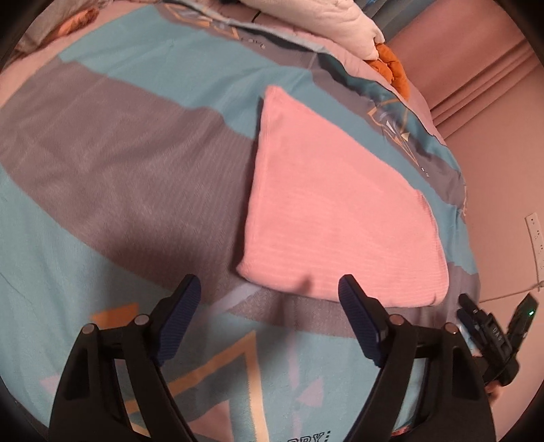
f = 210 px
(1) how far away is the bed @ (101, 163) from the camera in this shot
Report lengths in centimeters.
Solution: 12.2 centimeters
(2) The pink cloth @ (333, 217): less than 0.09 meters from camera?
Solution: nope
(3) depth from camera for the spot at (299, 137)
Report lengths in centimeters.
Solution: 22.2 centimeters
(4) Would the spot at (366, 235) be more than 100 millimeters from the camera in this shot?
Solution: yep
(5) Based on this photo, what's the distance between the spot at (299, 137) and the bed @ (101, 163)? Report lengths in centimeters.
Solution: 20.2 centimeters
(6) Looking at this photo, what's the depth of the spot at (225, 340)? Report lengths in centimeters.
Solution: 12.2 centimeters
